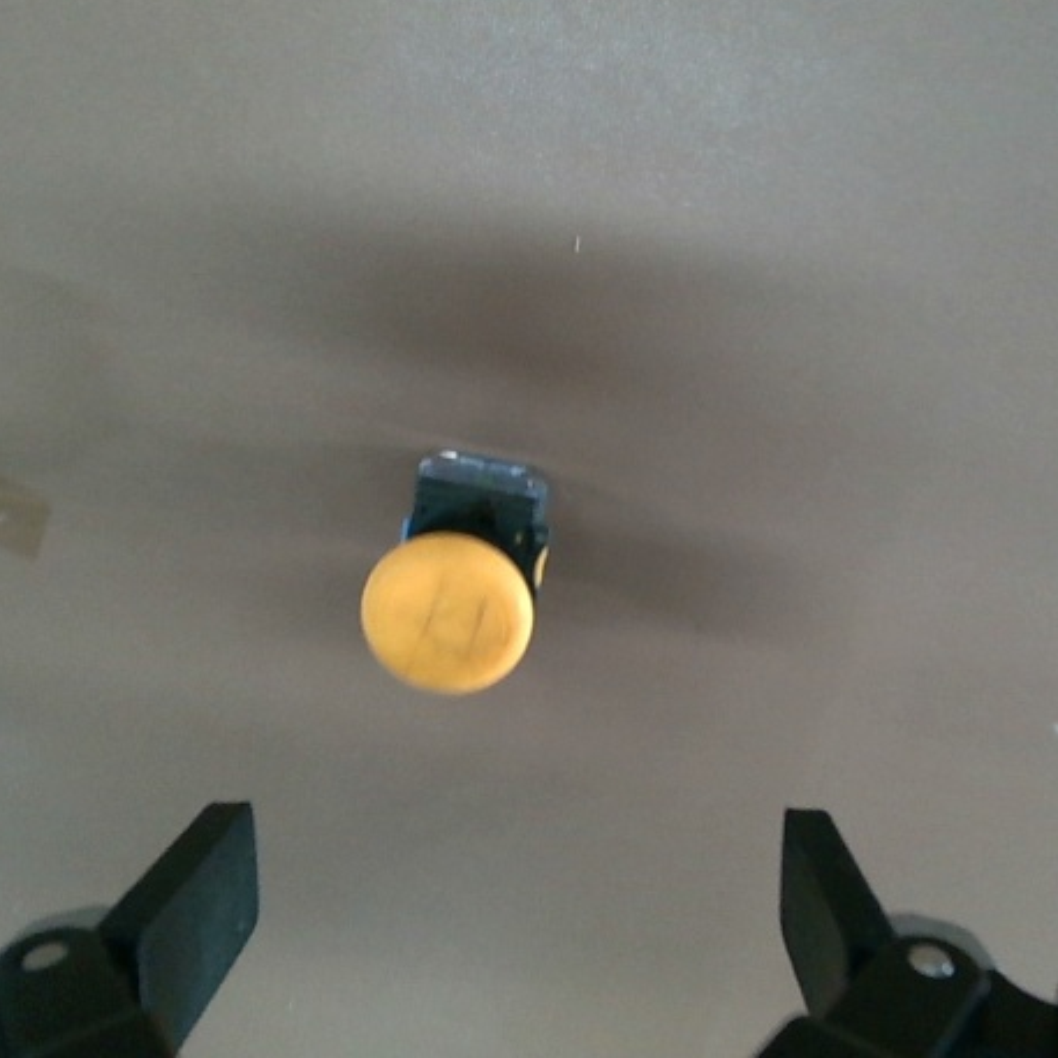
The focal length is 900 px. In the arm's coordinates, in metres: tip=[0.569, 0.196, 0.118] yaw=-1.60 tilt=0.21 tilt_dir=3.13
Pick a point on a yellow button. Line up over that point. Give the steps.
Yellow button: at (445, 605)
Where the gripper would land: (546, 571)
Error right in the picture ~ -0.020 m
Error up in the picture ~ 0.024 m, after correcting for the viewing angle (in raw pixels, the point is below the landing spot)
Picture right, in the arm's axes = (cos(yaw), sin(yaw)) = (cos(-1.60), sin(-1.60)) = (-0.029, -1.000)
Picture up, in the arm's axes = (-sin(yaw), cos(yaw)) = (1.000, -0.029)
Move = error right * picture right + error up * picture up = -0.020 * (-0.029, -1.000) + 0.024 * (1.000, -0.029) = (0.025, 0.019) m
Target = tip + move = (0.569, 0.196) + (0.025, 0.019) = (0.594, 0.215) m
Distance to move = sqrt(0.025**2 + 0.019**2) = 0.031 m
Lined up already (within 0.02 m)? 0.031 >= 0.02, so no
